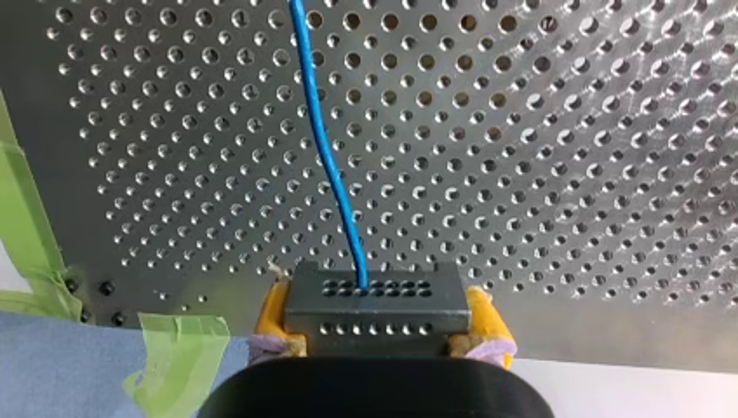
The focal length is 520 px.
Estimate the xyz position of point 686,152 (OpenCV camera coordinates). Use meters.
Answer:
(0.174, -0.039, 0.290)

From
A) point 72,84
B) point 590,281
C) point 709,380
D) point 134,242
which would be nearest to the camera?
point 72,84

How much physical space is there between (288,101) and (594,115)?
16.9 cm

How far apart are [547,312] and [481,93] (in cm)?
16.4

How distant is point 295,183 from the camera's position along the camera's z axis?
33.2 cm

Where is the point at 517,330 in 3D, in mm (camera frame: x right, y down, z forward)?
(104, 75, 372)

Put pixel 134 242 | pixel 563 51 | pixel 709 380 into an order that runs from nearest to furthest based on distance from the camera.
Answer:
pixel 563 51 < pixel 134 242 < pixel 709 380

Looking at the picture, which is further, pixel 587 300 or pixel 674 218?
pixel 587 300

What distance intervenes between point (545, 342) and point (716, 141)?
6.64 inches

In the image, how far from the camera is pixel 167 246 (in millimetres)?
367

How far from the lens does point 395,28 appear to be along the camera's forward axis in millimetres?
273

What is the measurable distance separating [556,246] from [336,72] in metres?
0.17

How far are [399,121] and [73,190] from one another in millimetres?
223

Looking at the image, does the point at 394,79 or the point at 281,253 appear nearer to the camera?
the point at 394,79

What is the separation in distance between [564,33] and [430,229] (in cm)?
13.5

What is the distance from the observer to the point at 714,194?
30.2cm

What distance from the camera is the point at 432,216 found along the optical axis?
33.0 centimetres

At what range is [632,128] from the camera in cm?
28.6

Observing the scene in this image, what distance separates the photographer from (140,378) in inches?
16.26

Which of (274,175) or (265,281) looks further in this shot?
(265,281)

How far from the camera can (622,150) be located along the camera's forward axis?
0.963ft

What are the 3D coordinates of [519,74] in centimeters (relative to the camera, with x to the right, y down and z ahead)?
(7.8, -7.9, 27.7)

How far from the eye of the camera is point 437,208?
0.33m
